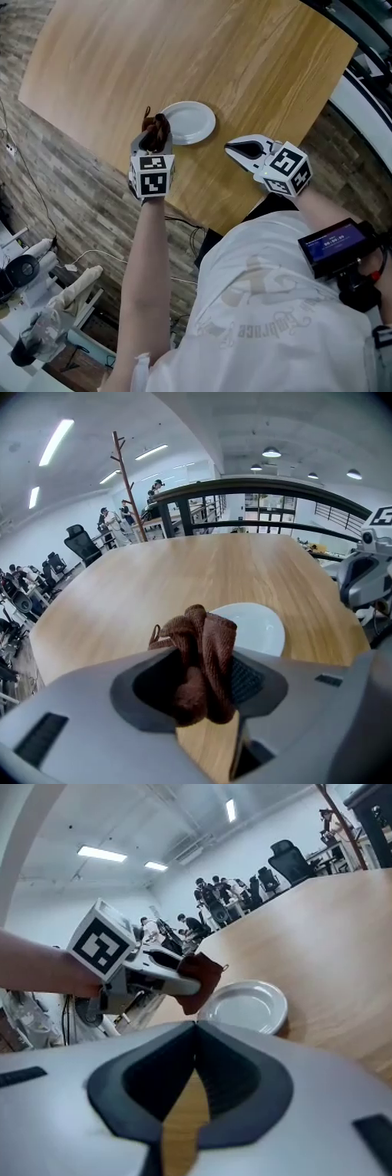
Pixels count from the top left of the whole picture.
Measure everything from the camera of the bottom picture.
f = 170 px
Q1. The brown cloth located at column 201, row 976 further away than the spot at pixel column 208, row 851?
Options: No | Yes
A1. No

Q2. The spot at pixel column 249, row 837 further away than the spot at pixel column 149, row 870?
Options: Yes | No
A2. No

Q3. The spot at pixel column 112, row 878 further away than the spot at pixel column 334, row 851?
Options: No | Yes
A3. Yes

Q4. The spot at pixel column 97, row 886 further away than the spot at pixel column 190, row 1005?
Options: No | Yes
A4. Yes

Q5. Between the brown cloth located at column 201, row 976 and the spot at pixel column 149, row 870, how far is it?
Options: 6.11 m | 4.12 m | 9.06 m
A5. 6.11 m

